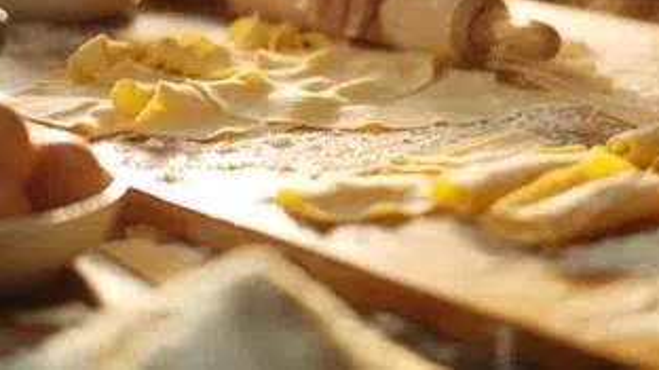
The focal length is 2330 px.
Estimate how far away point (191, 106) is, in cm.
164.3
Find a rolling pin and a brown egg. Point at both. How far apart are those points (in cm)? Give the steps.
Rolling pin: at (396, 20), depth ≈ 187.4 cm
Brown egg: at (64, 174), depth ≈ 134.0 cm
Offset in the image plane ≈ 19.8 cm
Depth offset = 187.4 − 134.0 = 53.4 cm
Total distance = √(offset in the image plane² + depth offset²) = √(19.8² + 53.4²) = 57.0 cm
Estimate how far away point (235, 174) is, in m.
1.527
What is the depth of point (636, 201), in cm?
140.9
